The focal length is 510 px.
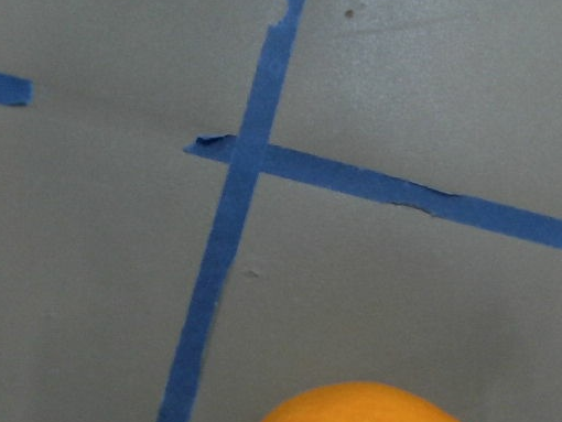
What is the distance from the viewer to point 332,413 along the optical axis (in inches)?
5.58

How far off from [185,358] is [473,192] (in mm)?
107

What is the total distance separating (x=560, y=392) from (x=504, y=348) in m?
0.023

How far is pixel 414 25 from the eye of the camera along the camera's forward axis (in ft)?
0.575

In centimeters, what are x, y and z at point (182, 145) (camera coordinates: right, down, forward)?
(-3.2, -2.1, 16.7)

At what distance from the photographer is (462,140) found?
0.558 ft

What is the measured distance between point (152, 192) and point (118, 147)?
0.73 inches

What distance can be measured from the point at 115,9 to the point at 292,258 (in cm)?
10.2

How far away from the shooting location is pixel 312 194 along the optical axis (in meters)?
0.166

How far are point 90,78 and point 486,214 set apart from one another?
0.138 metres

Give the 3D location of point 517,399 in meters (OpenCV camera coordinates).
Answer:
(0.075, 0.060, 0.159)

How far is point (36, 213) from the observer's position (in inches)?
6.40

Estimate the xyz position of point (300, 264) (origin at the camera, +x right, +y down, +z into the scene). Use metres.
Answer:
(0.006, 0.017, 0.163)

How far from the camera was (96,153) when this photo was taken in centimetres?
16.6

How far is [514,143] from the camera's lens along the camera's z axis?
171 mm

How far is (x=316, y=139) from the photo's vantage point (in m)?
0.169

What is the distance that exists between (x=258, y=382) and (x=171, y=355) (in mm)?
28

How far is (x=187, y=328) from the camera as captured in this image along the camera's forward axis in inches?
6.27
